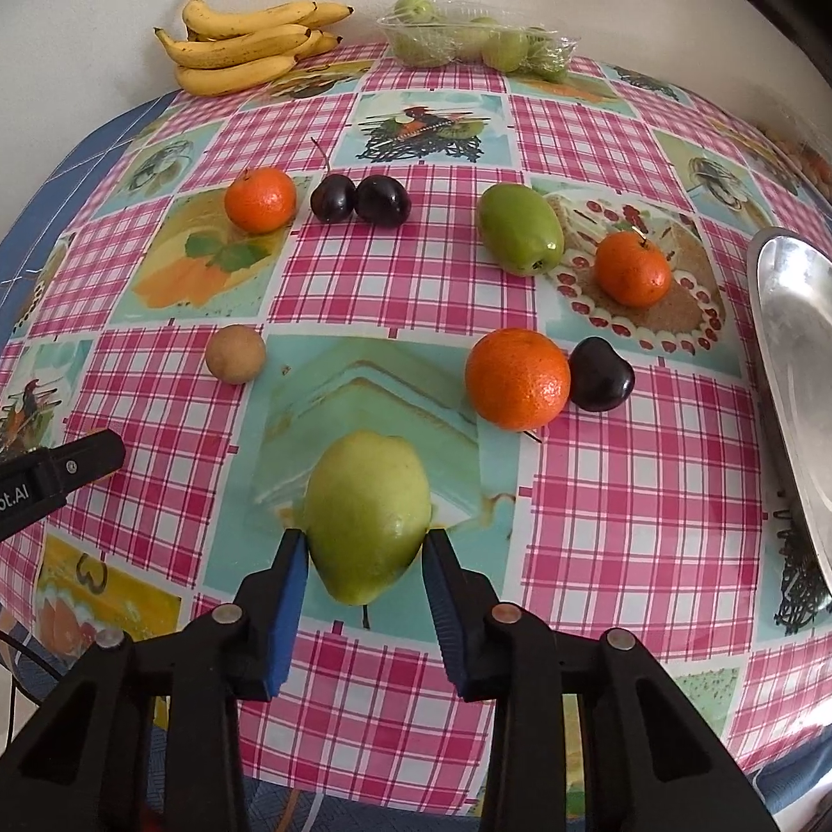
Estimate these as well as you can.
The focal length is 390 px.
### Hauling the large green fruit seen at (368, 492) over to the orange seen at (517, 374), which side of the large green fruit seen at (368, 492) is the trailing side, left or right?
left

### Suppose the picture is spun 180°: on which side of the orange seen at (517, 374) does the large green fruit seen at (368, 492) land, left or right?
right

